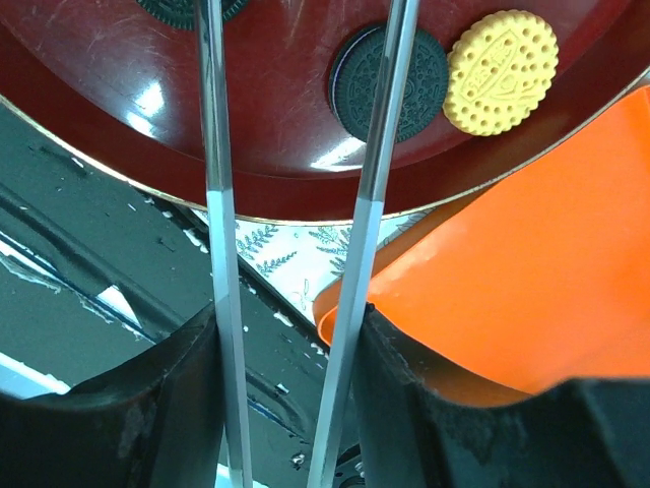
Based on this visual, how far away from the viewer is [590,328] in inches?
12.53

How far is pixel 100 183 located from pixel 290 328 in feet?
0.423

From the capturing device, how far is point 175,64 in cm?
15.9

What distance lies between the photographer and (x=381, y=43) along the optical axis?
6.37 inches

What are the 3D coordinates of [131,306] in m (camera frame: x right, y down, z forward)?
(-0.099, 0.032, 0.217)

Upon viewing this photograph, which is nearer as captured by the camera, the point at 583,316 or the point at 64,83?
the point at 64,83

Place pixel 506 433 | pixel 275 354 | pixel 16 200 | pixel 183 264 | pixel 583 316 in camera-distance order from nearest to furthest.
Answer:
pixel 506 433 < pixel 16 200 < pixel 183 264 < pixel 275 354 < pixel 583 316

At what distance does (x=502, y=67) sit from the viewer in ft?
0.588

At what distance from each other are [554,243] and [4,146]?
278 mm

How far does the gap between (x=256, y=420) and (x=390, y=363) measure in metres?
0.229

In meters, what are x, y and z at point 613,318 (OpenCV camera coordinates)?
(0.200, 0.052, 0.318)

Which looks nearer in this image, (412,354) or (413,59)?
(412,354)

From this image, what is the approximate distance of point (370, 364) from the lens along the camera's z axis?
87 mm

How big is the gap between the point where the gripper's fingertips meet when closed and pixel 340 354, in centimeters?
4.3

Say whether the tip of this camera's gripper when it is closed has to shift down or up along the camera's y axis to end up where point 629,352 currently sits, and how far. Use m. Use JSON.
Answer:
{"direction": "down", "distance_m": 0.062}

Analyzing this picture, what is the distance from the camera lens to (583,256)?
0.274 m

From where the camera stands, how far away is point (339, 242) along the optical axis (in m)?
0.228

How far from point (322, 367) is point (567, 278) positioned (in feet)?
0.530

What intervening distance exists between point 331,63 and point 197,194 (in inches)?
2.89

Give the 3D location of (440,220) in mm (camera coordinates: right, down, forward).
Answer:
(56, -12, 221)

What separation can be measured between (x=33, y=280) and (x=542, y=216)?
26.2cm

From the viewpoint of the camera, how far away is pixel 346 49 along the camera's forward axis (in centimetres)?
16.6

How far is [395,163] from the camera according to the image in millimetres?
204

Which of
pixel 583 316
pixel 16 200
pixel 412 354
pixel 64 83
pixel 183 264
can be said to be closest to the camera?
pixel 412 354

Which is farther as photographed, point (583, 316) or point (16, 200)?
point (583, 316)

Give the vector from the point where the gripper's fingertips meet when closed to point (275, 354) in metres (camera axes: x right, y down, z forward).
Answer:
(-0.018, 0.046, 0.114)

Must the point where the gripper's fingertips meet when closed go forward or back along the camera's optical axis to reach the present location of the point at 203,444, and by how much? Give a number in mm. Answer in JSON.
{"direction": "back", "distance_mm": 64}
